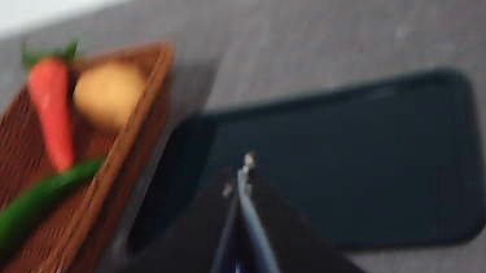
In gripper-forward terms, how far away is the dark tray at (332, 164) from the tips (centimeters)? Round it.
About 28 centimeters along the axis.

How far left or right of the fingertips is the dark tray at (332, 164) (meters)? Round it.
I'd say 0.07 meters to the right.

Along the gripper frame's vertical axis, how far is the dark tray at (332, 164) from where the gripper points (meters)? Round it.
It's 0.15 meters down.

